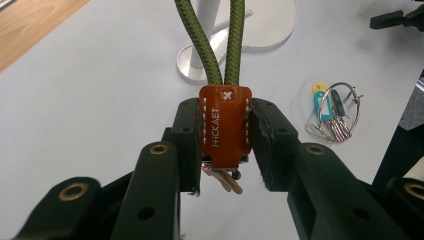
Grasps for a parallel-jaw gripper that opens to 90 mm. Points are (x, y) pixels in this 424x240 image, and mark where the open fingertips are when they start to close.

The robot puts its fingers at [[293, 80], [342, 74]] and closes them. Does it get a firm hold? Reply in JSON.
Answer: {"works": false, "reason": "misses"}

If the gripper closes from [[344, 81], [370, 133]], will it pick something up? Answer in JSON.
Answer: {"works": false, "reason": "slips"}

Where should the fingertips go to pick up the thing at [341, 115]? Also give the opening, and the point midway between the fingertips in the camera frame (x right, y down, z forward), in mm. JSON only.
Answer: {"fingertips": [[319, 90], [344, 143]], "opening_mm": 90, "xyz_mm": [189, -5, 336]}

